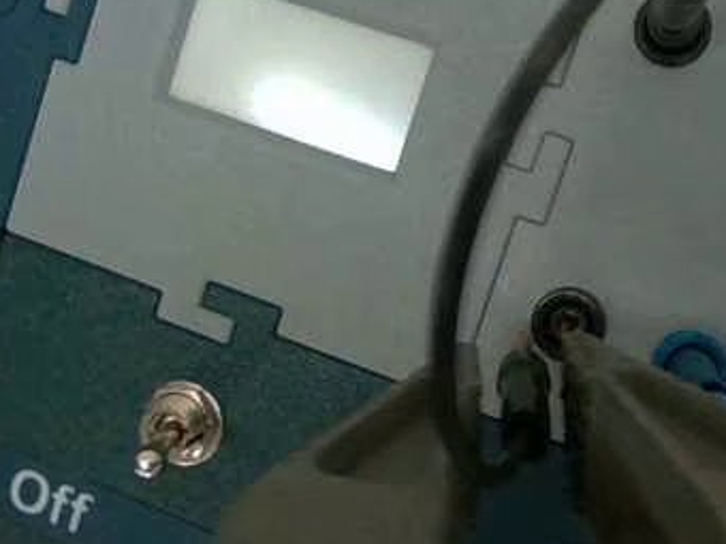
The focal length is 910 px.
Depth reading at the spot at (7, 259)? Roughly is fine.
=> roughly 0.20 m
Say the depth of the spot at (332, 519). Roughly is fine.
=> roughly 0.08 m
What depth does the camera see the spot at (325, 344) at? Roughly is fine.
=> roughly 0.18 m
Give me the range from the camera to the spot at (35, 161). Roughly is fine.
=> roughly 0.19 m
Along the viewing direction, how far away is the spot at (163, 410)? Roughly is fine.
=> roughly 0.19 m
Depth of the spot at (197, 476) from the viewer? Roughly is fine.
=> roughly 0.19 m
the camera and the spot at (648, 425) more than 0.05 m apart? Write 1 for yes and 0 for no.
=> 1
